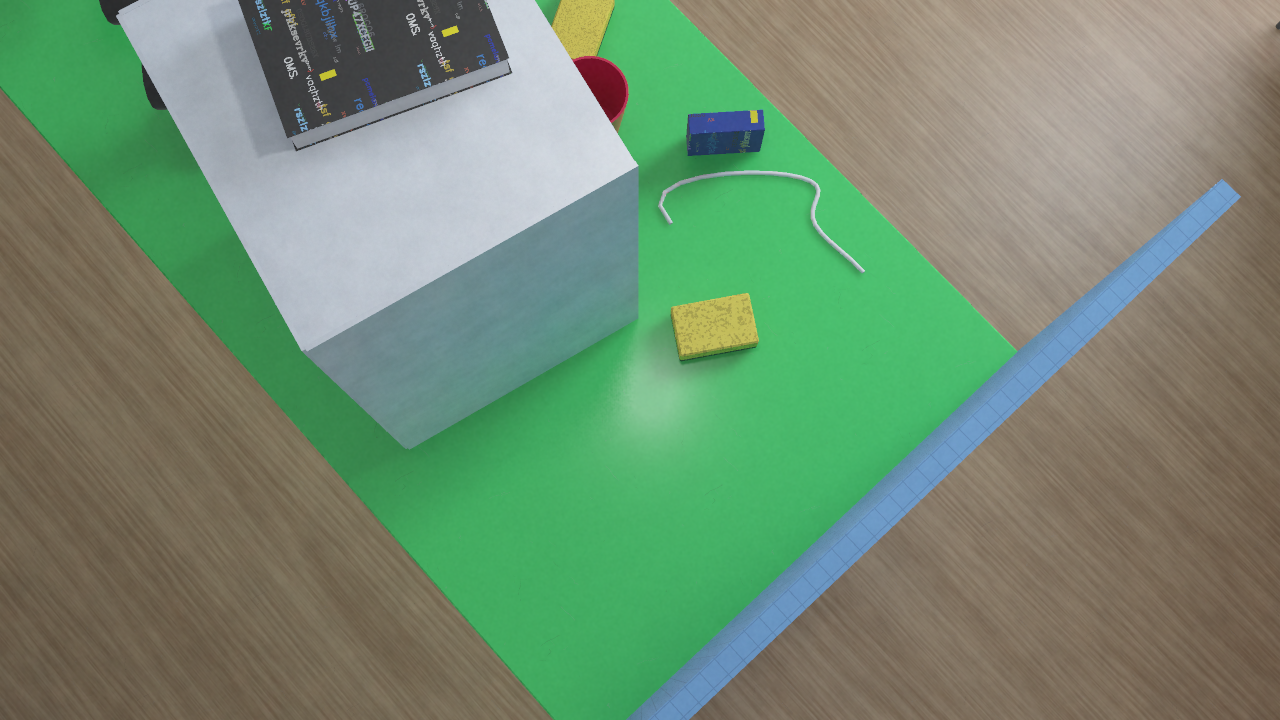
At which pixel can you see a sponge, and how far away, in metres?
[714,327], 1.699 metres

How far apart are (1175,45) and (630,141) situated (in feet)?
4.59

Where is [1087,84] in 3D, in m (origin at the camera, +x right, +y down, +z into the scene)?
(0.825, -0.508, 2.682)

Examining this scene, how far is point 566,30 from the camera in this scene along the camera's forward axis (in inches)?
70.04

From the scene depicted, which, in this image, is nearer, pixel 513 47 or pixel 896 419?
pixel 513 47

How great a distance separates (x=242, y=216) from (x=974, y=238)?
1.70 m

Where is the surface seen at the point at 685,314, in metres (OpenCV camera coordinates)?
(0.053, -0.053, 1.702)

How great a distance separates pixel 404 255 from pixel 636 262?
1.159ft

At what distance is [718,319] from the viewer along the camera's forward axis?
5.579ft

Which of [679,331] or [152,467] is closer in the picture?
[679,331]

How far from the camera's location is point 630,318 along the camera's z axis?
170.9 centimetres

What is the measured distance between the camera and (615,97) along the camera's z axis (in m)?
1.74

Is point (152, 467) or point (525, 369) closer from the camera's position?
point (525, 369)

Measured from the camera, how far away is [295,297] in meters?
1.19

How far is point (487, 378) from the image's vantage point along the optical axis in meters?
1.59

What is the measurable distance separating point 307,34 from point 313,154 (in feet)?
0.32

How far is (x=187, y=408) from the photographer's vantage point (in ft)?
8.38

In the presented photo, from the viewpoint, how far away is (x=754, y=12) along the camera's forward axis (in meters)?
2.71
